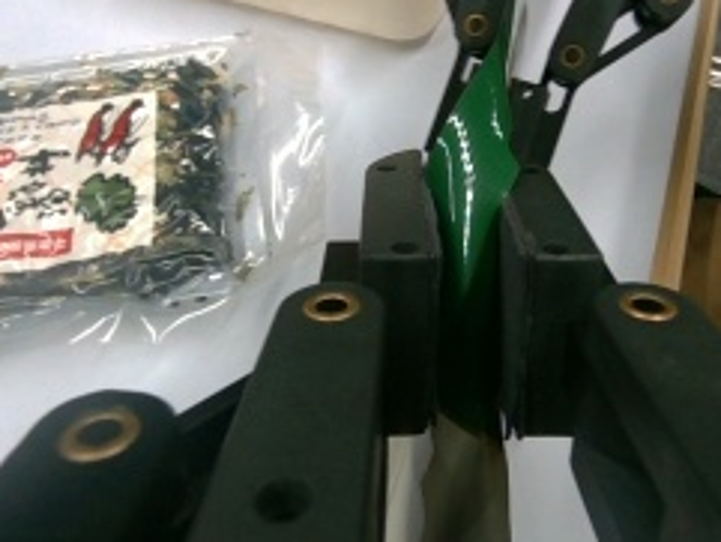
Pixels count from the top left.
Report the depth value at the spot at pixel (166, 169). Roughly is fine.
12 inches

Straight-line distance, the spot at pixel (378, 31) to the spot at pixel (411, 384)? Roughly is fine.
12 inches

Is the spot at pixel (49, 372) nearer than 8.6 inches to the camera or not?
no

